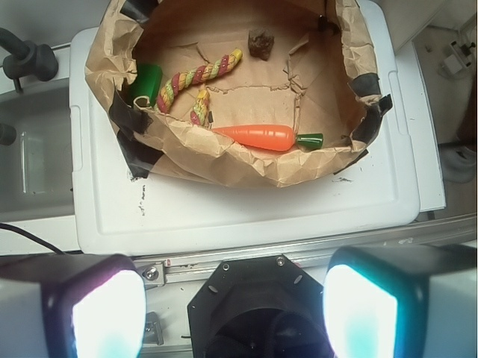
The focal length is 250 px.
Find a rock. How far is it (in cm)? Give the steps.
Pixel: (261, 43)
Edges: (261, 29), (261, 59)
Span in pixels = 59 − 29 = 30 px
True span ≈ 3.4 cm
Depth = focal length × true span ÷ span in pixels = 250 × 3.4 ÷ 30 = 28.3 cm
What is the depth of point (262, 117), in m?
0.299
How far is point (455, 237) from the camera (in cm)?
30.4
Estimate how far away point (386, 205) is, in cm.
29.9
